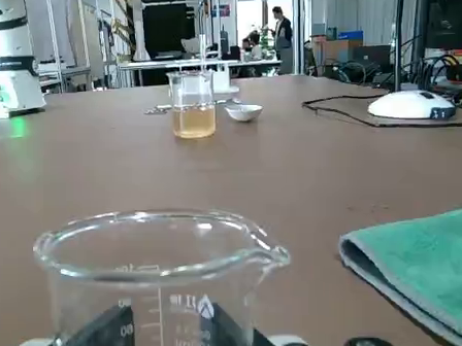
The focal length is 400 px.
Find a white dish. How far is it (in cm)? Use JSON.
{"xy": [239, 112], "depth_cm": 72.3}
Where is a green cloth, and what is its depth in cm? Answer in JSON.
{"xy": [451, 267], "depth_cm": 21.1}
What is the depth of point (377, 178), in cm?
39.3
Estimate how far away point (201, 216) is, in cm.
17.3
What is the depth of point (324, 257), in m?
0.253
